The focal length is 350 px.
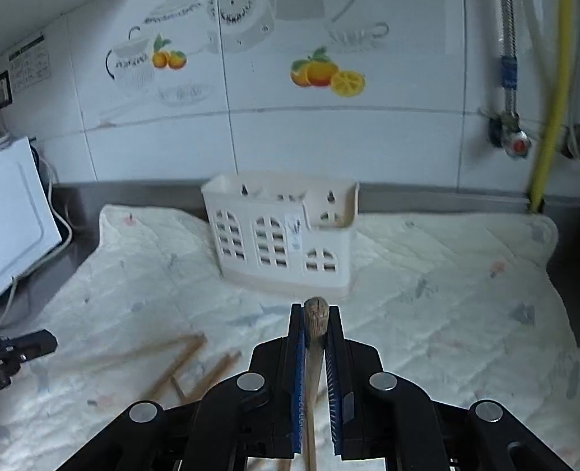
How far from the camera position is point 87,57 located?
19.12 inches

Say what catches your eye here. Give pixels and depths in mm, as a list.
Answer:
- cream holder (280, 234): 411 mm

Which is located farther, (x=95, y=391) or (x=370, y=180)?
(x=370, y=180)

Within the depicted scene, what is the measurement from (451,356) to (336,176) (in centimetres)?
29.1

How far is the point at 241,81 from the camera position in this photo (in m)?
0.452

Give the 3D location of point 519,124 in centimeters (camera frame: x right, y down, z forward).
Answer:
(27.9, -13.6, 33.8)

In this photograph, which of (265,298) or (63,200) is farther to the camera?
(63,200)

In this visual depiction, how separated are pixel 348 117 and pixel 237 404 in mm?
429

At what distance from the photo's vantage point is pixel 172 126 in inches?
20.35

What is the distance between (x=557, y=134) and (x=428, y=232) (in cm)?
23.4

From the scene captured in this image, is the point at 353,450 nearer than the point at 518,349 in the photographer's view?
Yes

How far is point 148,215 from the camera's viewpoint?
57.7 cm

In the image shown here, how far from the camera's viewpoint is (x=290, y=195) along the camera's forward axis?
1.479 feet

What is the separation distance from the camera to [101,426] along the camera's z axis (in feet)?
0.944

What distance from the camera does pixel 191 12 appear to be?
41.0 cm

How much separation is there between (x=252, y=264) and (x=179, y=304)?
0.120 meters

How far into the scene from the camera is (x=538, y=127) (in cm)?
36.1

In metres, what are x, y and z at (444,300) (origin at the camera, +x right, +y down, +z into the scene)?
(0.200, 0.086, 0.413)
